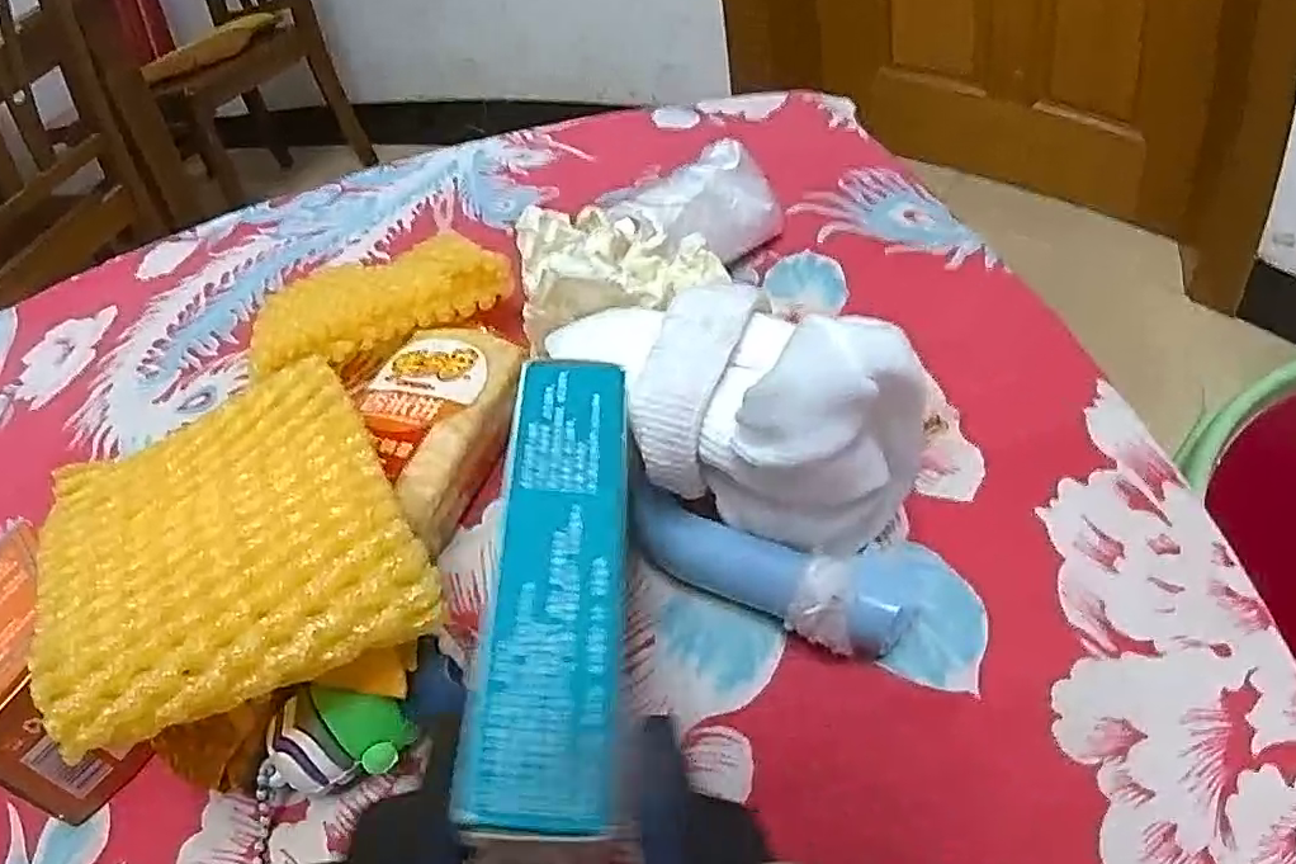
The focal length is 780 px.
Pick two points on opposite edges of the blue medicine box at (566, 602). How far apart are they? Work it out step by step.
Real size ≈ 1.9 cm
Opposite edges: (491, 596), (624, 607)
Apparent size = √((624 - 491)² + (607 - 596)²) = 133 px
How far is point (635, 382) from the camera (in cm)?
14.6
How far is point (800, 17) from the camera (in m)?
1.153
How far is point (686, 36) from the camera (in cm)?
120.7
